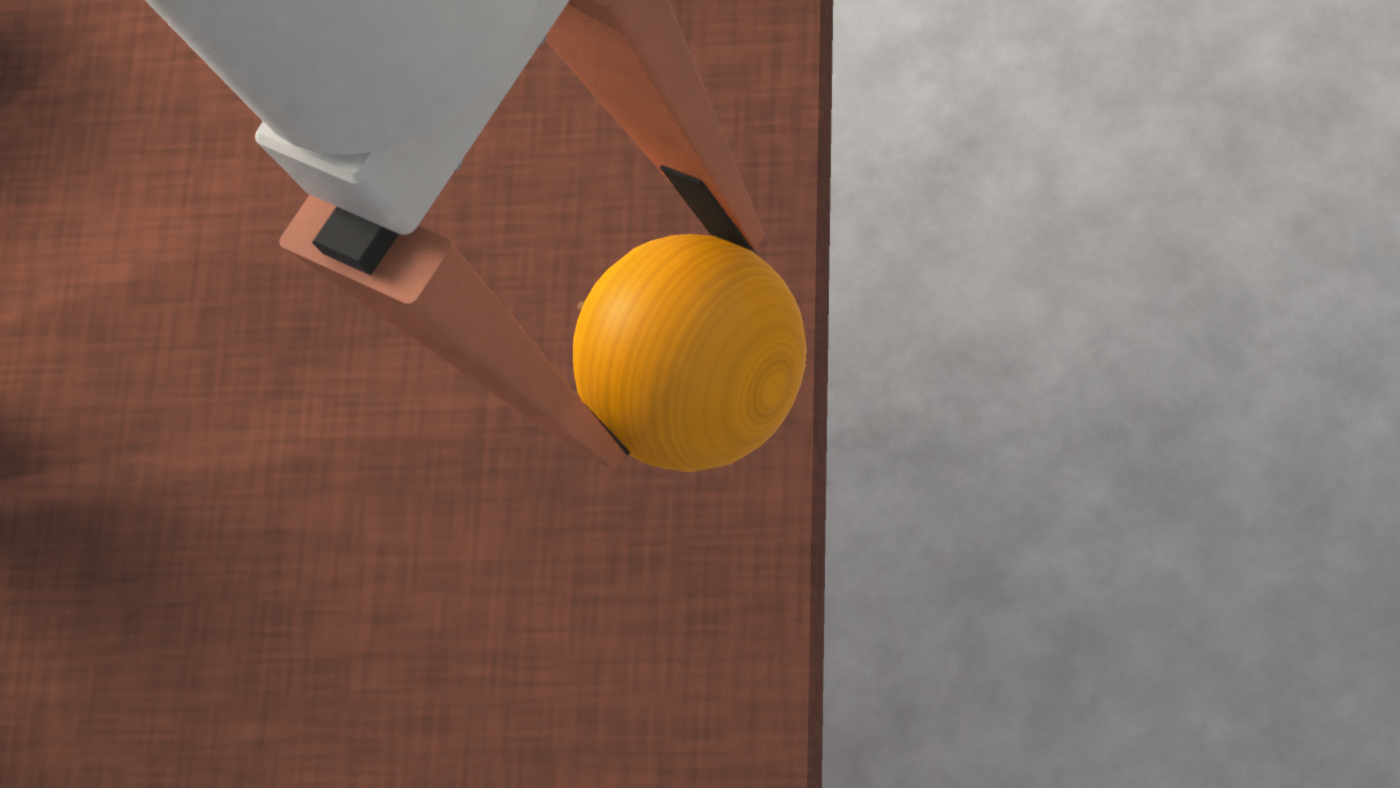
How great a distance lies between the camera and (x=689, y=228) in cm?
101.2

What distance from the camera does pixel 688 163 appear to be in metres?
0.634

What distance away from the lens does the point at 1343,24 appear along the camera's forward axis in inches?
74.94

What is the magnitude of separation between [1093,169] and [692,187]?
4.209ft

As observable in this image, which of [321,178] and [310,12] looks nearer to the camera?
[310,12]

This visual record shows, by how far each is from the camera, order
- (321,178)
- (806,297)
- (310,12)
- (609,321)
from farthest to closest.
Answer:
(806,297) → (609,321) → (321,178) → (310,12)

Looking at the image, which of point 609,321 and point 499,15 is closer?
point 499,15

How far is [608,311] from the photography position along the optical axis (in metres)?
0.644

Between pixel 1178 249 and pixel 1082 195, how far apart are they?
8.2 cm

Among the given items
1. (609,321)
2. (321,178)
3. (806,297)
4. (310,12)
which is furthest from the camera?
(806,297)

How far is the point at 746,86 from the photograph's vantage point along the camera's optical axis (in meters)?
1.032

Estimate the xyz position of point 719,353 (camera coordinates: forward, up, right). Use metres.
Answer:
(0.636, 0.010, 0.005)

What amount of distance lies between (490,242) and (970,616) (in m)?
0.827

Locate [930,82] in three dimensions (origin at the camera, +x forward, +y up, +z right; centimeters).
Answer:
(194.0, 23.4, 17.3)

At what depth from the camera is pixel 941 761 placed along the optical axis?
1741 mm

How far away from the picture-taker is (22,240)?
1059mm

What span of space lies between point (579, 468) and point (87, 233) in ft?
0.778

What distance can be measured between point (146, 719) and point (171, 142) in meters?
0.246

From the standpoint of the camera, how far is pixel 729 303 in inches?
25.14

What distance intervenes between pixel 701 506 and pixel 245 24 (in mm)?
496

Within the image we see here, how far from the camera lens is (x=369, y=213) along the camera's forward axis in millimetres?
549

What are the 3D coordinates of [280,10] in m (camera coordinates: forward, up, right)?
(0.488, 0.073, -0.079)

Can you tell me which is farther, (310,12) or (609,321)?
(609,321)
